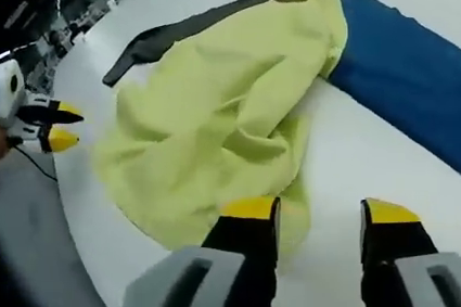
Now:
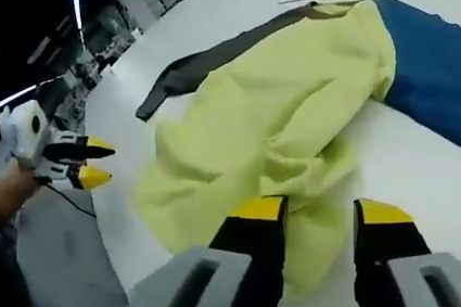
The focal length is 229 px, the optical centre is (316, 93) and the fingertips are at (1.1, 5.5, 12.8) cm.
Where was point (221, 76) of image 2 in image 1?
[185, 47]
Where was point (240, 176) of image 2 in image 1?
[197, 142]
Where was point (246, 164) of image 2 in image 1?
[203, 130]
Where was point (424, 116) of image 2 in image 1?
[364, 96]
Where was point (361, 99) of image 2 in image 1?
[310, 77]
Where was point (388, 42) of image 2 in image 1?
[343, 28]
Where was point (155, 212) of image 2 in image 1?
[111, 169]
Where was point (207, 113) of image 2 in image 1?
[169, 81]
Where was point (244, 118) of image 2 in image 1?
[203, 87]
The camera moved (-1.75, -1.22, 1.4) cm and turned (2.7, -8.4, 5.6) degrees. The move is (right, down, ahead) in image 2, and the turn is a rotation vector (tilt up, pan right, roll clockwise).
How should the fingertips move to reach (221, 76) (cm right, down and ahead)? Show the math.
In image 1: (185, 47)
Lens distortion: too large to triangulate
Depth ≈ 30.2 cm
Right of the camera ≈ -13.3 cm
Down from the camera ≈ -2.4 cm
From the fingertips = (right, down, depth) − fingertips = (-13.3, -2.4, 30.2) − (1.1, 5.5, 12.8) = (-14.4, -7.9, 17.4) cm
Between the fingers? no
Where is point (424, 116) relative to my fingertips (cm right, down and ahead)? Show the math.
In image 1: (364, 96)
Lens distortion: too large to triangulate
Depth ≈ 16.5 cm
Right of the camera ≈ 8.5 cm
Down from the camera ≈ 1.8 cm
From the fingertips = (right, down, depth) − fingertips = (8.5, 1.8, 16.5) − (1.1, 5.5, 12.8) = (7.4, -3.7, 3.7) cm
Between the fingers? no
